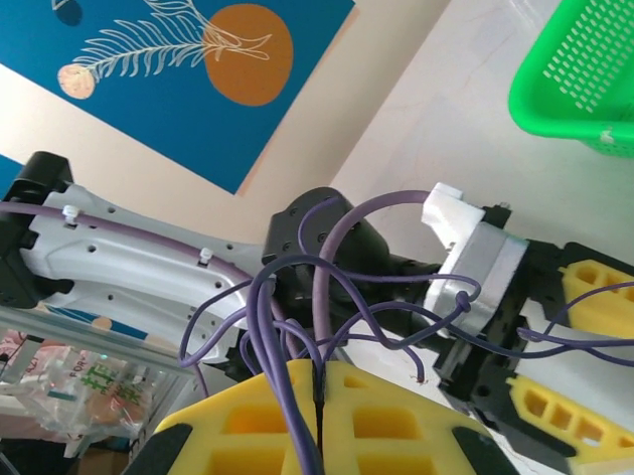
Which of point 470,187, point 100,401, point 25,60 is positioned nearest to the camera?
point 470,187

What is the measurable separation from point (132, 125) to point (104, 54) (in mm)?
108

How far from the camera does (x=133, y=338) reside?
688 millimetres

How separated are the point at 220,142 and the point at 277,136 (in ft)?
0.34

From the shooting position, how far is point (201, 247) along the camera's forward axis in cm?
30.8

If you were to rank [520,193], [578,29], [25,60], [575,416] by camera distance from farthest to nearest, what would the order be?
[25,60], [520,193], [578,29], [575,416]

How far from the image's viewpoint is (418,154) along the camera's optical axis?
587 mm

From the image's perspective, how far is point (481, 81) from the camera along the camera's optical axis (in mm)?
548

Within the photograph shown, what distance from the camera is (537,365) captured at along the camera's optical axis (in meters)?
0.33

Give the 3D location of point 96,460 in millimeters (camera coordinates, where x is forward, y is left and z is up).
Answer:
(2542, 1438, -1452)

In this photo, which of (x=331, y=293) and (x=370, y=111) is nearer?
(x=331, y=293)

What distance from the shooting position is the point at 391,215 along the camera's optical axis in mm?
571

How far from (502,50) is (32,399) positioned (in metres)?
1.10

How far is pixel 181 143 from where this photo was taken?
68.1 cm

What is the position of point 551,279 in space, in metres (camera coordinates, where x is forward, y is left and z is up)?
(0.220, -0.132, -0.023)

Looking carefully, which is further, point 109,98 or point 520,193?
point 109,98

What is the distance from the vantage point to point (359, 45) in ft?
2.41

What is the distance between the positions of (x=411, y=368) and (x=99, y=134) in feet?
1.92

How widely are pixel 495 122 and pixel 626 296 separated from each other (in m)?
0.34

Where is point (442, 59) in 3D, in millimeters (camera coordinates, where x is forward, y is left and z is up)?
(649, -207, 293)

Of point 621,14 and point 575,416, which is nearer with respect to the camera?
point 575,416

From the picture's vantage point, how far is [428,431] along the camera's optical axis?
0.06 metres

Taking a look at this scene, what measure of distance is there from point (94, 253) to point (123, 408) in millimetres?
769
